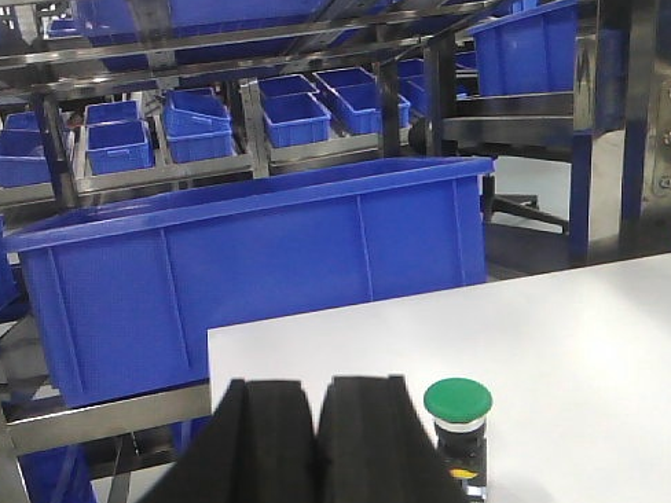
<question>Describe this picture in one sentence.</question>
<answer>A small object with a round green top stands on a white surface, with a long blue bin and metal racks of smaller blue bins behind it.</answer>
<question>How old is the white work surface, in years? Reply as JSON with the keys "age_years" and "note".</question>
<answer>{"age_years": null, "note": "The age can't be told from the photo."}</answer>
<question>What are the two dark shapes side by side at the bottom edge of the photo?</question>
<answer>Gripper fingers</answer>
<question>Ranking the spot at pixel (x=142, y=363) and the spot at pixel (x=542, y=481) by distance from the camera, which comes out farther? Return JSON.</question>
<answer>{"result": "spot at pixel (x=142, y=363)"}</answer>
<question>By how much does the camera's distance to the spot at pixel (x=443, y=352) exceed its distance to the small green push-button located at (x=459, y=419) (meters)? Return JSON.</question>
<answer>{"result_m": 0.201}</answer>
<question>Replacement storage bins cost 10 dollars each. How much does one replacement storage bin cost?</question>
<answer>10 dollars</answer>
